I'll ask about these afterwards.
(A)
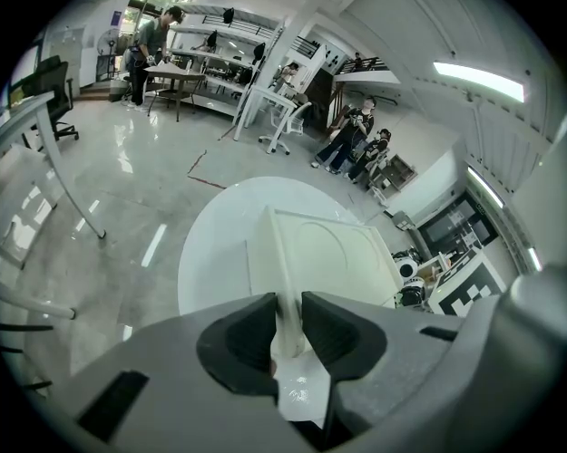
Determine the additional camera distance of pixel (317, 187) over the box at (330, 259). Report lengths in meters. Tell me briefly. 1.84 m, approximately.
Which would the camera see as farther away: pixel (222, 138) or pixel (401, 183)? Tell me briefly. Pixel (401, 183) sits farther back.
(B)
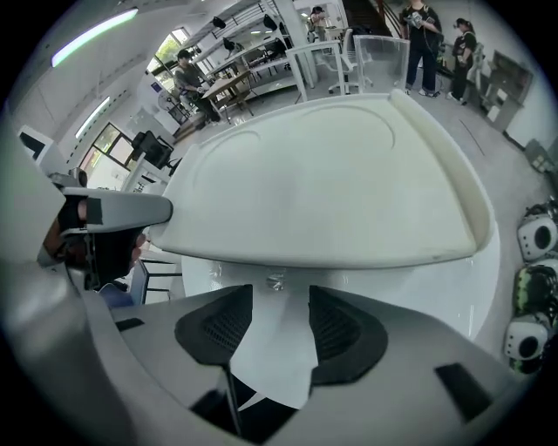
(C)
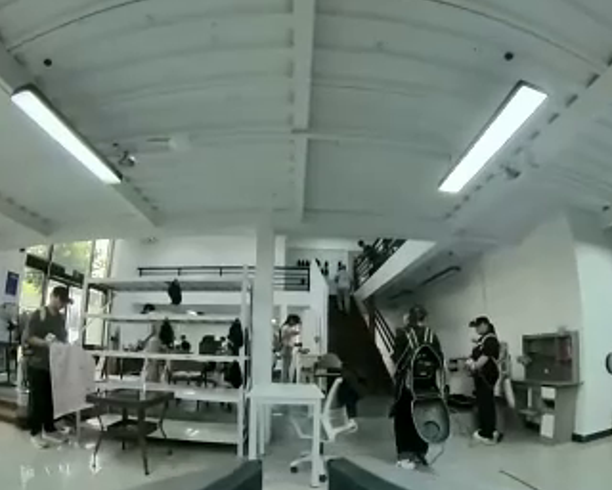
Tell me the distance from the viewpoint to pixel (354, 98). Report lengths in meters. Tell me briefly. Approximately 2.13 m.
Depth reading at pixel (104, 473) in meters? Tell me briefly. Somewhere near 1.53 m.
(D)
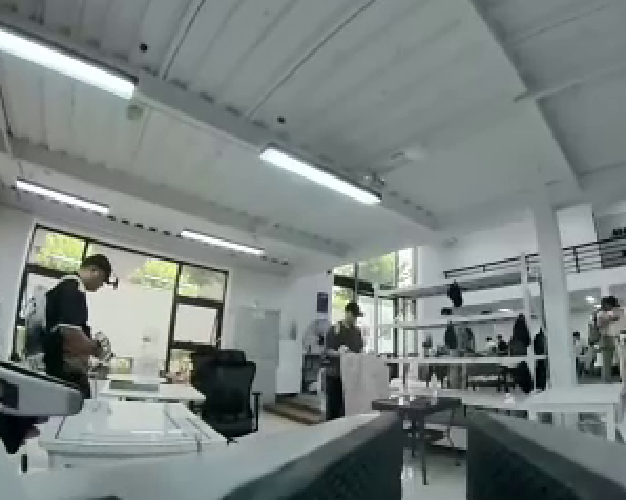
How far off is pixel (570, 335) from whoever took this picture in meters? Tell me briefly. It's roughly 2.26 m from the lens.
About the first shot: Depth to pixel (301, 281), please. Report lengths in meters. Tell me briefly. Approximately 0.12 m.
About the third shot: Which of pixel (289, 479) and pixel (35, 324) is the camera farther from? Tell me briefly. Pixel (35, 324), by depth.
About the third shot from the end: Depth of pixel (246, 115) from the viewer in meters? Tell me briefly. Roughly 1.91 m from the viewpoint.
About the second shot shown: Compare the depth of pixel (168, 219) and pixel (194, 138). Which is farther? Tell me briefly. Pixel (194, 138).
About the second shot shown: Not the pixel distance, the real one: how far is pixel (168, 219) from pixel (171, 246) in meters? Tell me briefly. Estimated: 0.03 m.
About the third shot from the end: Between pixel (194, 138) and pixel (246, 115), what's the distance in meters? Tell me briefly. ~1.64 m
